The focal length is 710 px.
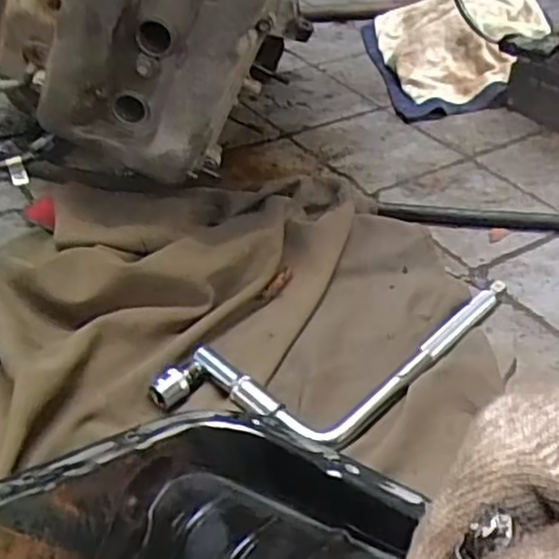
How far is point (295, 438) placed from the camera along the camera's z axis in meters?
0.390

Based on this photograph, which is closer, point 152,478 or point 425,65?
point 152,478

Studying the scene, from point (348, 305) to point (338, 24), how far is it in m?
0.557

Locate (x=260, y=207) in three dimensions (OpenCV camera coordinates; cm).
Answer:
(-1.7, -6.6, 64.9)

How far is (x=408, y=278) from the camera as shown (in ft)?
2.097

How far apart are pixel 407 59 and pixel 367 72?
0.204 feet

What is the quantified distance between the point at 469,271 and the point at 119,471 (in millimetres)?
411

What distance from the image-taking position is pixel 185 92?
0.564m

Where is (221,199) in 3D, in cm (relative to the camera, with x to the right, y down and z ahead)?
(-5.5, -7.6, 67.2)

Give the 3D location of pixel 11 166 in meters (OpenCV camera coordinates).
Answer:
(-0.260, -0.109, 0.689)

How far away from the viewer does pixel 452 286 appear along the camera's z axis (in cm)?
61.9

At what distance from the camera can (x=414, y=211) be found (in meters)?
0.708

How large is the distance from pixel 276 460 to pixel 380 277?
0.957ft

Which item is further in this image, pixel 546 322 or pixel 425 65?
pixel 425 65

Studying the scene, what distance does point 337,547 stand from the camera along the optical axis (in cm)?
34.0

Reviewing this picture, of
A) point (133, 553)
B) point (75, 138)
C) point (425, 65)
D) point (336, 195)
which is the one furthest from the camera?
point (425, 65)

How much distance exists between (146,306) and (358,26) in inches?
24.63

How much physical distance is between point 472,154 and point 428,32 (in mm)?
194

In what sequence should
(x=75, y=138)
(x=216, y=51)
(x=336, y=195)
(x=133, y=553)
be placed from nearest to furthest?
1. (x=133, y=553)
2. (x=216, y=51)
3. (x=75, y=138)
4. (x=336, y=195)

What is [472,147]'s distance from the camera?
2.688 feet

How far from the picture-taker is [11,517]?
30.8cm

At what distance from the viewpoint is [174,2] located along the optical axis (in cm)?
52.5

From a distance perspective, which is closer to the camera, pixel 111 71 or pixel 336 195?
pixel 111 71
